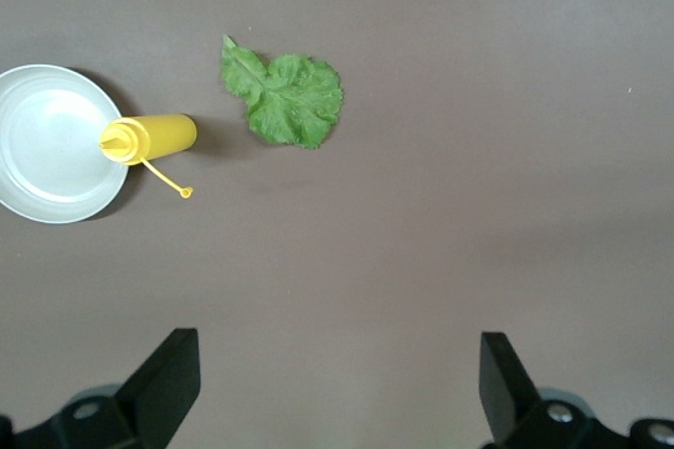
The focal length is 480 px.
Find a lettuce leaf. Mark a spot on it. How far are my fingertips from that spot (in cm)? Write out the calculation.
Where the fingertips would meet: at (343, 343), depth ≈ 16.4 cm
Lettuce leaf: at (283, 98), depth ≈ 59.4 cm
Ahead = object depth − fingertip depth = 59.4 − 16.4 = 43.0 cm
Right of the fingertips ≈ -10.3 cm
Down from the fingertips ≈ -14.6 cm
Straight-line distance = √(ahead² + right² + down²) = √(43.0² + (-10.3)² + (-14.6)²) = 46.6 cm
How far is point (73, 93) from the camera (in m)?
0.590
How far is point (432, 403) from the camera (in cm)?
67.2
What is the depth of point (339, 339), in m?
0.656
